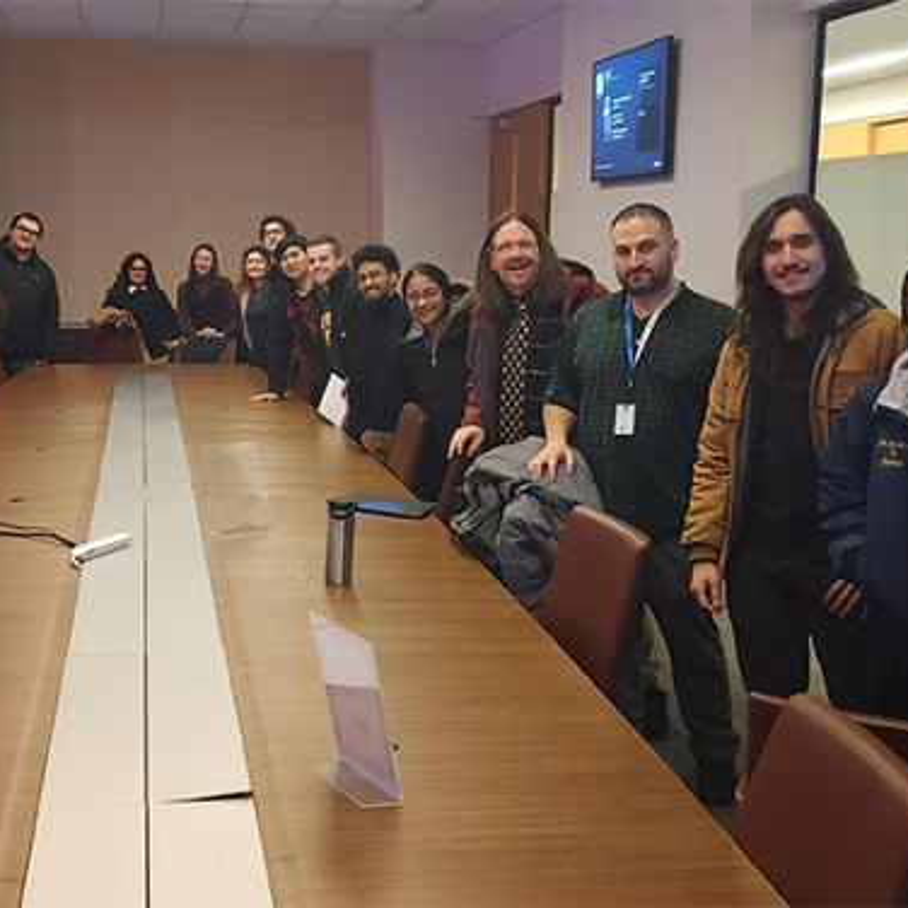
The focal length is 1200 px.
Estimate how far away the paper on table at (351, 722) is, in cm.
154.5
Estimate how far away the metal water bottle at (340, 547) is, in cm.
248.2
